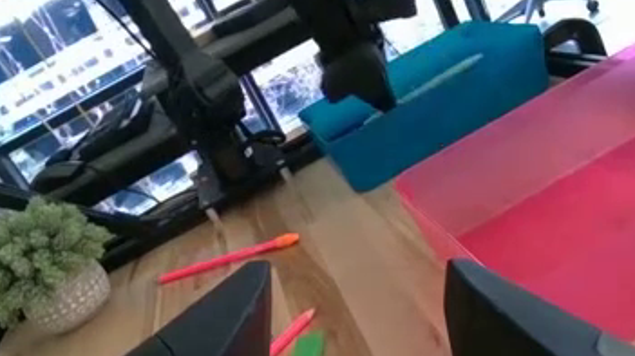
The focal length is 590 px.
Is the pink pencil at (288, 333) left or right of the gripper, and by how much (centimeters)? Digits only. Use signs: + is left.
2.6

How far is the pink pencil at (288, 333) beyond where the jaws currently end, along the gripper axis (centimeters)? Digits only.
28.9

